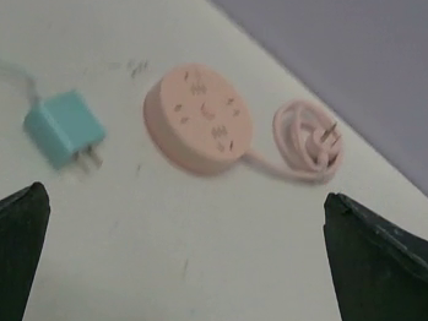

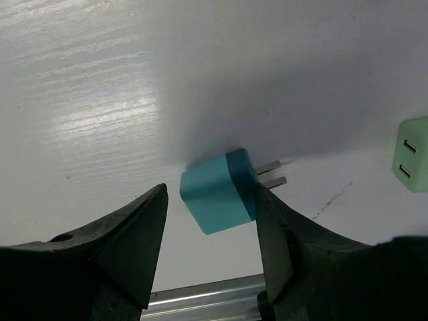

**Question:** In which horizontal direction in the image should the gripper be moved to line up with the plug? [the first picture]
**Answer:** left

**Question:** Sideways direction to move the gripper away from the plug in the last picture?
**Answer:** left

